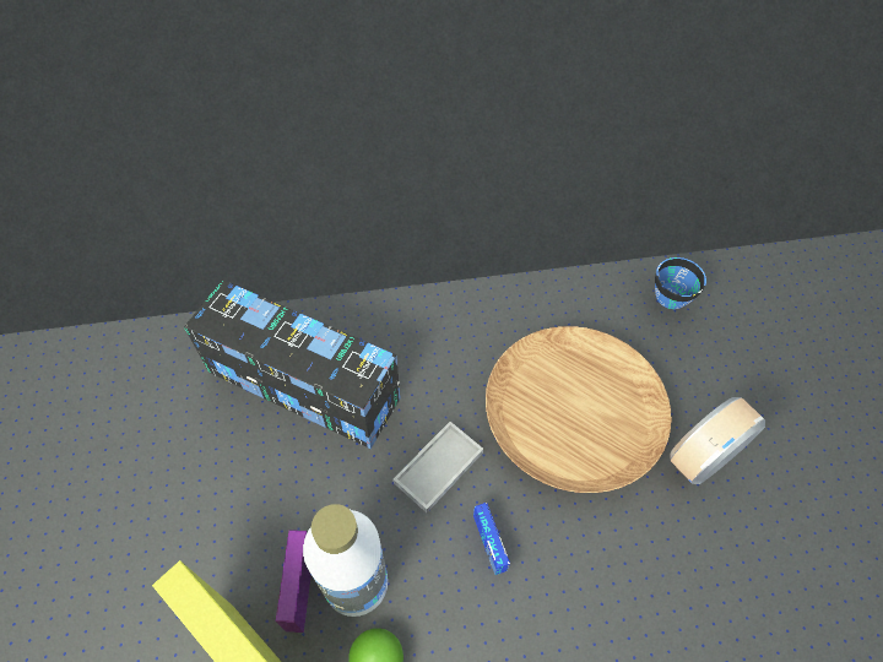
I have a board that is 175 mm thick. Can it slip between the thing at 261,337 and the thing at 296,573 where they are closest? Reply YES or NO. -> NO
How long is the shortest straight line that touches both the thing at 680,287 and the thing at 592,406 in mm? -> 74 mm
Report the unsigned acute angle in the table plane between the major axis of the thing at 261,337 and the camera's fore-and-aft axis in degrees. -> 65 deg
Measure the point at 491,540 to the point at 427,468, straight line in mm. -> 95 mm
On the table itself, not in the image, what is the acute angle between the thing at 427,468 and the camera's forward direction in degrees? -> 41 deg
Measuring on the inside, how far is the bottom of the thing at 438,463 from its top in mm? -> 8 mm
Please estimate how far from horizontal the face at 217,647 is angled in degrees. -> 0 deg
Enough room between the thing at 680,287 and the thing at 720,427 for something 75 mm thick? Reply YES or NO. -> YES
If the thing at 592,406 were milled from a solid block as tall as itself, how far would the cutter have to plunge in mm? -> 17 mm
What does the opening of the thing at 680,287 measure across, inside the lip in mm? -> 49 mm
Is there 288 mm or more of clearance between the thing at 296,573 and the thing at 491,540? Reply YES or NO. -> NO
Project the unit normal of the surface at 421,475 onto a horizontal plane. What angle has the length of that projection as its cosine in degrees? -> 90 deg
